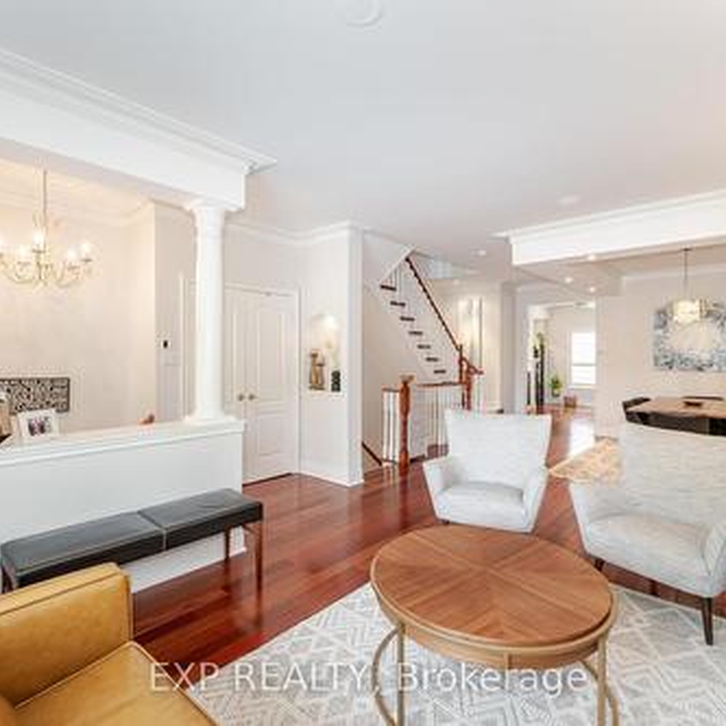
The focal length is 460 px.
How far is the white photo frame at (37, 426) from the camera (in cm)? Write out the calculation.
Edge pixels: (15, 427), (59, 420)
Physical span ≈ 26.1 cm
Apparent span = √((59 − 15)² + (427 − 420)²) = 45 px
Depth = focal length × physical span ÷ apparent span = 460 × 26.1 ÷ 45 = 266.8 cm
